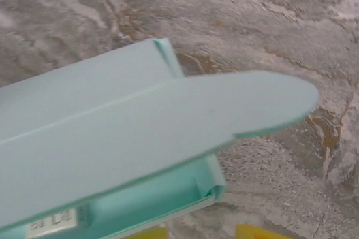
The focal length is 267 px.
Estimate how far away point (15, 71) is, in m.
0.216
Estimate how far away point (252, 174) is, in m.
0.173
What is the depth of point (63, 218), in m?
0.151
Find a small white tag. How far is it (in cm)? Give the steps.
Position in the image: (51, 226)
Edges: (26, 231), (77, 216)
Apparent span = sqrt((77 - 26)^2 + (231 - 216)^2) = 53 px
Actual span ≈ 3.1 cm
Depth = focal length * actual span / apparent span = 267 * 3.1 / 53 = 15.6 cm
